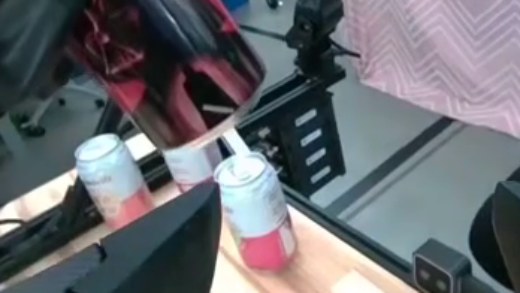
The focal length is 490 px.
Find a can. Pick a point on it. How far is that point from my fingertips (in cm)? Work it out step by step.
Where the fingertips would meet: pixel (357, 205), depth: about 11.0 cm
Can: pixel (106, 168), depth: about 60.4 cm
Forward = object depth - fingertip depth = 60.4 - 11.0 = 49.4 cm
Right of the fingertips: about -26.7 cm
Down from the fingertips: about 4.0 cm
Straight-line distance = sqrt(forward^2 + right^2 + down^2) = sqrt(49.4^2 + (-26.7)^2 + 4.0^2) = 56.3 cm
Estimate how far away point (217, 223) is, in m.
0.103
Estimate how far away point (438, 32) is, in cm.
220.2
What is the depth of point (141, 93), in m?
0.205
